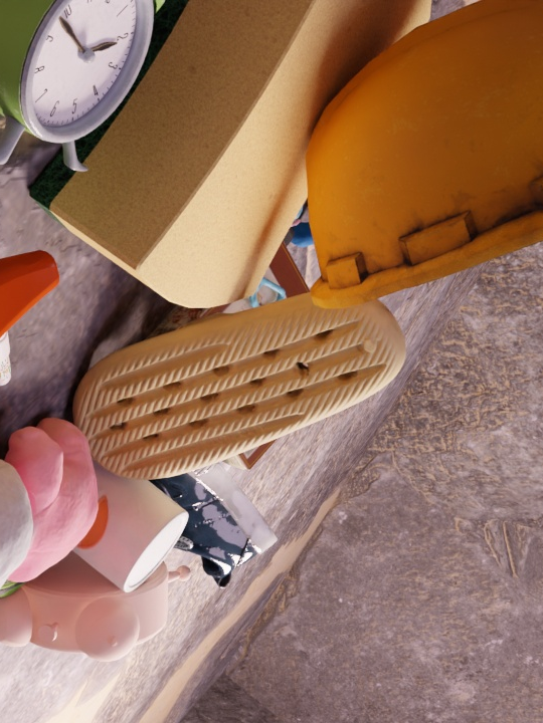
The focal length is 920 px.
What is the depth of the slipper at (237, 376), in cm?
67.0
